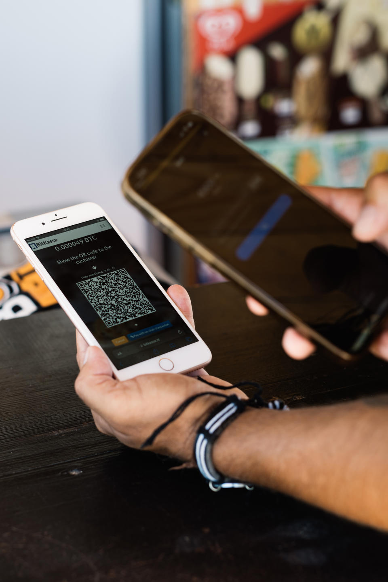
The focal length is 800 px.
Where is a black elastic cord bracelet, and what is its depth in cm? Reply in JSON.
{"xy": [217, 428], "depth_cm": 45.0}
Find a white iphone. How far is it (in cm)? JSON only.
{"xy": [108, 293], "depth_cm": 53.3}
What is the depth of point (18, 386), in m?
0.55
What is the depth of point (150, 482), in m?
0.45
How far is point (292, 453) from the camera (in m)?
0.43
